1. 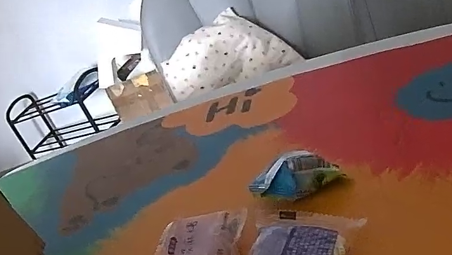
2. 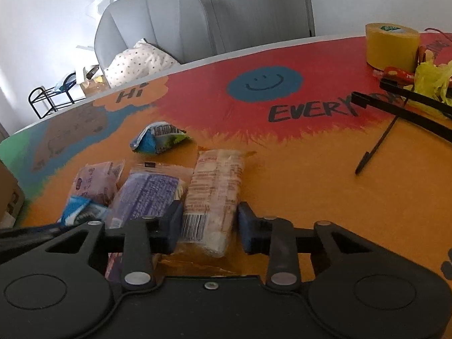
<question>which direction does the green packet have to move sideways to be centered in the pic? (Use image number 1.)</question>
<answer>Left</answer>
